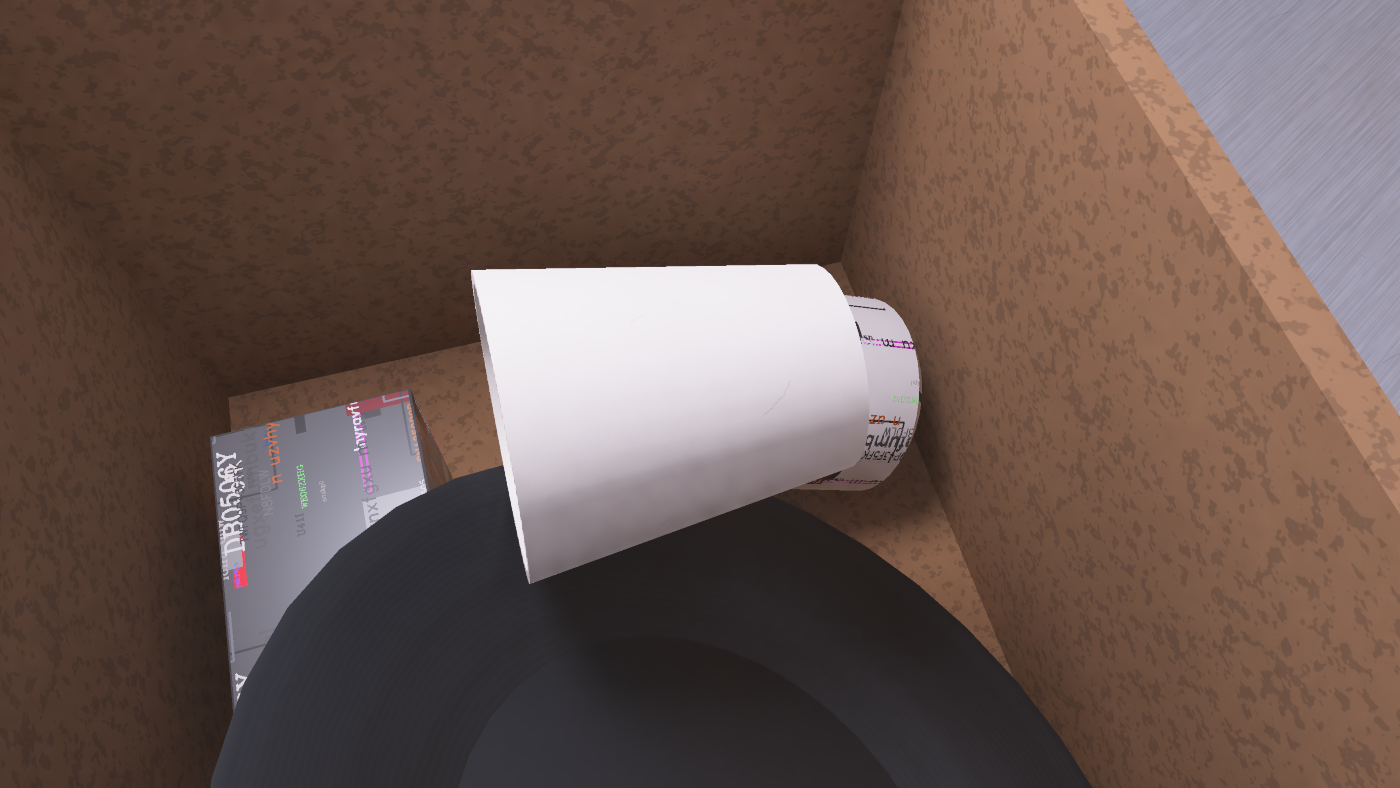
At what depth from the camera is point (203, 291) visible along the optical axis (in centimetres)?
37.6

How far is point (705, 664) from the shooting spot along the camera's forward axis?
0.281 m

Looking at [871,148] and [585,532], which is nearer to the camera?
[585,532]

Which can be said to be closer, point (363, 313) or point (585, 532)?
point (585, 532)

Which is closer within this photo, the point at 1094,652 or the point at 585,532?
the point at 585,532

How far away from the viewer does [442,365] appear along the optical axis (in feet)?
1.468

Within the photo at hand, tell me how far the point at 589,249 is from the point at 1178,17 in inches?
14.59

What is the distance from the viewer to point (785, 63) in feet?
1.168

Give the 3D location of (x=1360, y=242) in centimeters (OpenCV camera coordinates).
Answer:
(31.7, -7.3, 49.3)

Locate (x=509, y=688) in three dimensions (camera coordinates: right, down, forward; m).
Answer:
(-0.046, 0.071, 0.247)

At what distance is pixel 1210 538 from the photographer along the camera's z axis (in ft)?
0.811

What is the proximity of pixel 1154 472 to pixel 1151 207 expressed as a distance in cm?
6.9

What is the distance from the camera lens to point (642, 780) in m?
0.245

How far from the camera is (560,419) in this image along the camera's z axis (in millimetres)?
207

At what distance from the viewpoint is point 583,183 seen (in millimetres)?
381

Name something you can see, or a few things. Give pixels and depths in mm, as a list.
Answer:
- cup (663, 396): 214 mm

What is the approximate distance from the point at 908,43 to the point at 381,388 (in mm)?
255

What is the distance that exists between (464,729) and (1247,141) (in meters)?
0.485
